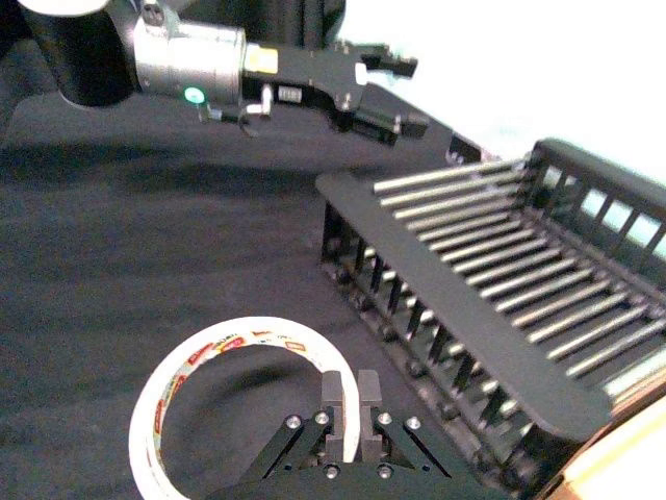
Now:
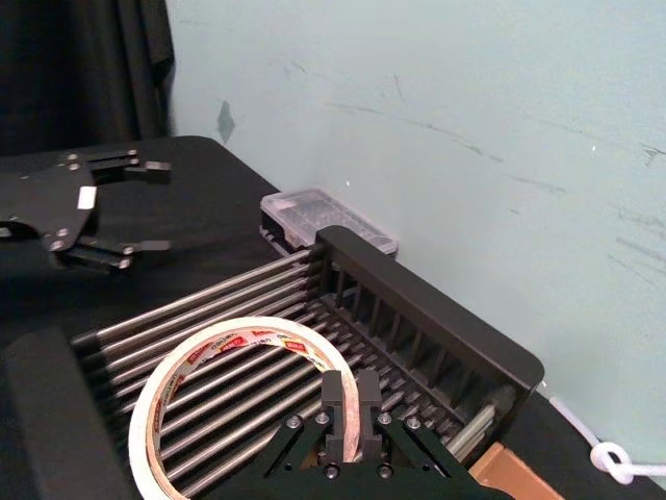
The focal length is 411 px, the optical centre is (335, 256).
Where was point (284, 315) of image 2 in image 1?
[490, 219]
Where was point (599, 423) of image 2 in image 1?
out of view
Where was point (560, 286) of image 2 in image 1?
out of view
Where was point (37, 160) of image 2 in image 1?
hidden
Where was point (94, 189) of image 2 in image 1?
[365, 69]
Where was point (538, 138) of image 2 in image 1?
out of view
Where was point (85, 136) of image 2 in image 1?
hidden
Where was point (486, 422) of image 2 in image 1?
out of view
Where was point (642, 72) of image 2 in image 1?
out of view
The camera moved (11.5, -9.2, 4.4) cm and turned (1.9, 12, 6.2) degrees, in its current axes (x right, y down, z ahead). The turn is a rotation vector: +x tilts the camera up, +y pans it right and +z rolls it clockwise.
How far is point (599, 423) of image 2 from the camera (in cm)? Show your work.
In image 1: out of view, so can't triangulate
Estimated depth ≈ 33.5 cm
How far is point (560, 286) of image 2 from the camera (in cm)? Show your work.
In image 1: out of view, so can't triangulate
Estimated depth ≈ 32.9 cm
